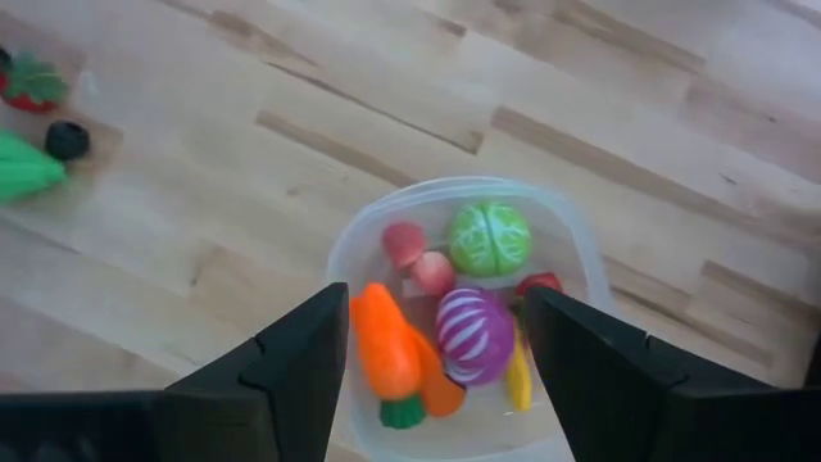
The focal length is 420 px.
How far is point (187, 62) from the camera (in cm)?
29.9
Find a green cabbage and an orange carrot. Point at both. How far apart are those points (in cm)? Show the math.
Green cabbage: at (489, 240), depth ≈ 24.8 cm
Orange carrot: at (382, 349), depth ≈ 24.3 cm
Offset in the image plane ≈ 8.9 cm
Depth offset = 24.8 - 24.3 = 0.5 cm
Distance = √(offset in the image plane² + depth offset²) = √(8.9² + 0.5²) = 8.9 cm
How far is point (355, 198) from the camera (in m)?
0.295
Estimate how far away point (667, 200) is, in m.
0.303
